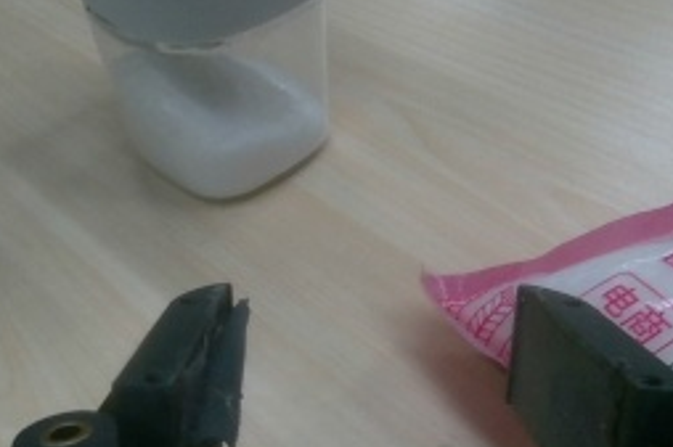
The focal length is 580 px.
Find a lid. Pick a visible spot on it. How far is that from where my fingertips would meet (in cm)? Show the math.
Where the fingertips would meet: at (365, 319), depth ≈ 11.2 cm
Lid: at (178, 6), depth ≈ 16.3 cm
Forward = object depth - fingertip depth = 16.3 - 11.2 = 5.1 cm
Right of the fingertips ≈ -4.9 cm
Down from the fingertips ≈ -8.6 cm
Distance = √(forward² + right² + down²) = √(5.1² + (-4.9)² + (-8.6)²) = 11.1 cm
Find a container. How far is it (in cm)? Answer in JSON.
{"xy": [210, 33], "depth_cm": 17.2}
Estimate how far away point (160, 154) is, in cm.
22.2
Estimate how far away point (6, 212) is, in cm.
22.8
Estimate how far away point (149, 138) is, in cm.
21.9
